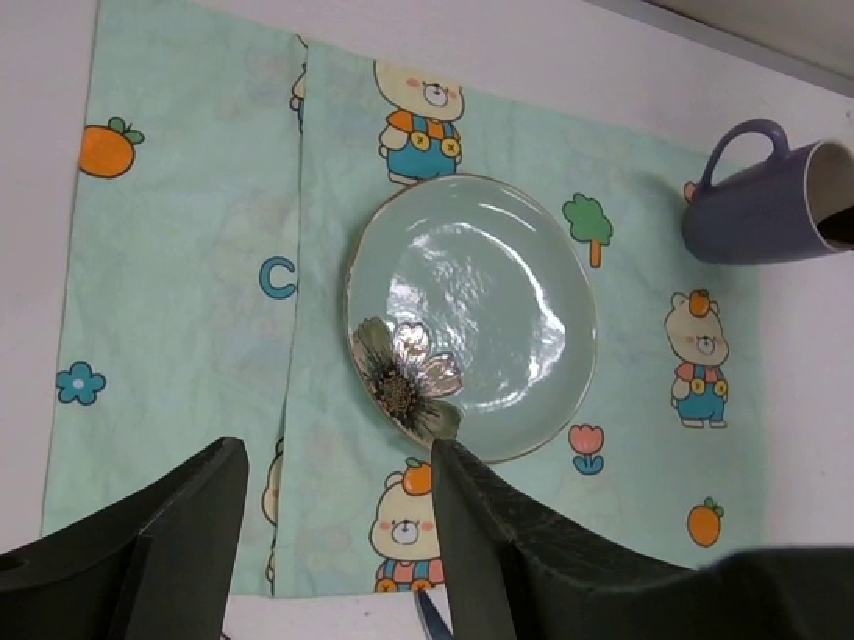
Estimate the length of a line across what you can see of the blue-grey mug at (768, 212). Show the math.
Real span ≈ 10.4 cm
Edge pixels: (768, 120), (768, 263)
Apparent span = 263 − 120 = 143 px
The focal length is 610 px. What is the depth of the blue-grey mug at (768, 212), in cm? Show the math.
Distance = focal length × real span / apparent span = 610 × 10.4 / 143 = 44.4 cm
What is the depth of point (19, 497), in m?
0.324
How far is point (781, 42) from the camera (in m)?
0.593
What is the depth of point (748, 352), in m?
0.537
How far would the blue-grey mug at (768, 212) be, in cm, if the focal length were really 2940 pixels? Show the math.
Distance = focal length × real span / apparent span = 2940 × 10.4 / 143 = 213.8 cm
